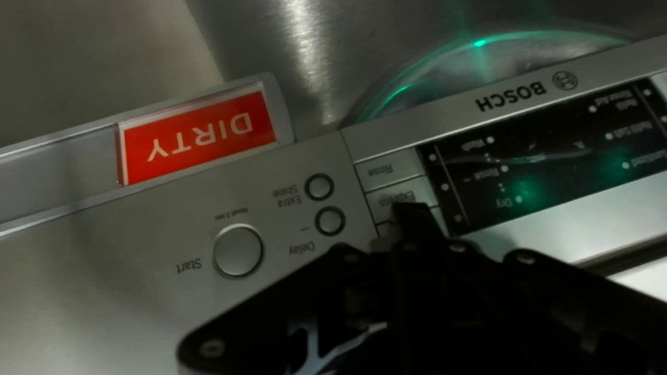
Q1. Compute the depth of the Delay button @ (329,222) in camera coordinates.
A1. 7.0 inches

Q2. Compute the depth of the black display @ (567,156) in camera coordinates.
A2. 7.3 inches

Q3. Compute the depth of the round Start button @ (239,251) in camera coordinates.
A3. 6.9 inches

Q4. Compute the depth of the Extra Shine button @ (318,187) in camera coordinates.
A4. 7.2 inches

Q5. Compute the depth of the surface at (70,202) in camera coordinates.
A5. 7.7 inches

